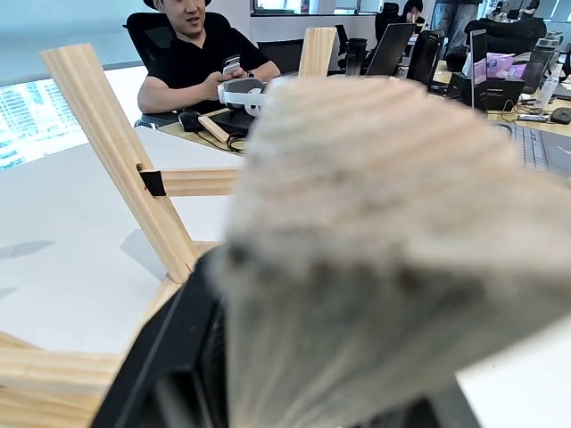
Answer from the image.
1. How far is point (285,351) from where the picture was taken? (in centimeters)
5.4 centimetres
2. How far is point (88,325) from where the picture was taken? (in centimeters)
25.6 centimetres
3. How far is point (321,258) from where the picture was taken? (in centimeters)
5.1 centimetres
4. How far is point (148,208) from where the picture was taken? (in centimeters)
23.1 centimetres
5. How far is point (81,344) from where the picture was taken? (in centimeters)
24.3 centimetres
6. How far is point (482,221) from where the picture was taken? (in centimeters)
5.0 centimetres
